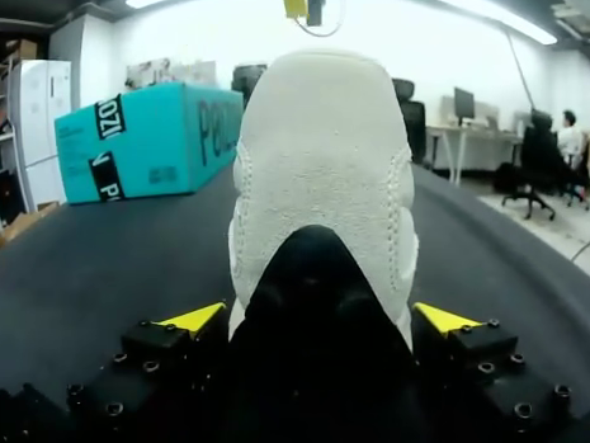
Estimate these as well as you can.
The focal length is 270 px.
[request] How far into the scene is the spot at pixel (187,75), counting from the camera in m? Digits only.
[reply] 2.42
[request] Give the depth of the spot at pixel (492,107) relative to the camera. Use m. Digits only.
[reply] 2.64
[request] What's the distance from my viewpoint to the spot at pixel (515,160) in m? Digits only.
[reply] 2.37
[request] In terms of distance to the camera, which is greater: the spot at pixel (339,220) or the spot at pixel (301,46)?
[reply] spot at pixel (301,46)
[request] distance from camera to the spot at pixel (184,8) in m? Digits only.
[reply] 2.32
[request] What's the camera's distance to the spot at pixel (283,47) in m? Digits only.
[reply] 2.54
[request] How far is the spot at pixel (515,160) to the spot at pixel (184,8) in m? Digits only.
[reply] 4.51
